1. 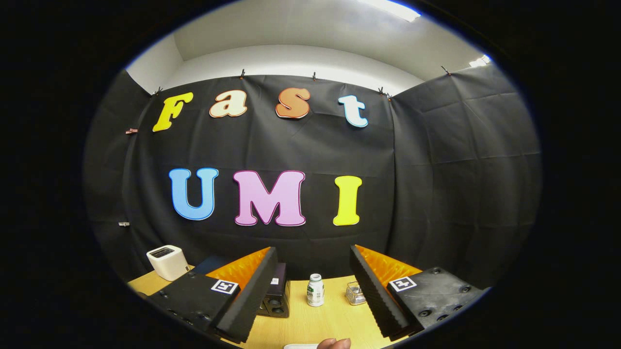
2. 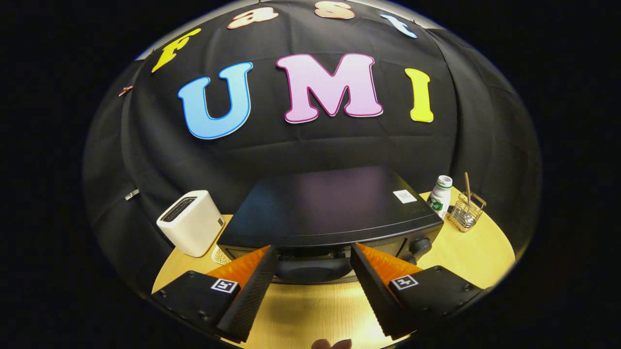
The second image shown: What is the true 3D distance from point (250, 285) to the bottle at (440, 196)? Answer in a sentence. Taking depth into account, point (250, 285) and the bottle at (440, 196) are 37.3 cm apart.
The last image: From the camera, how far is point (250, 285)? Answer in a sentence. Point (250, 285) has a depth from the camera of 7.1 cm.
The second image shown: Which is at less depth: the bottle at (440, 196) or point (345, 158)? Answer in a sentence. Of the bottle at (440, 196) and point (345, 158), the lower depth value goes to the bottle at (440, 196).
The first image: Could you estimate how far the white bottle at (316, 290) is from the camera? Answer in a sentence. The scene depth at the white bottle at (316, 290) is 39.7 cm.
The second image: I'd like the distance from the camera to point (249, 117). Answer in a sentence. The camera is separated from point (249, 117) by 48.7 cm.
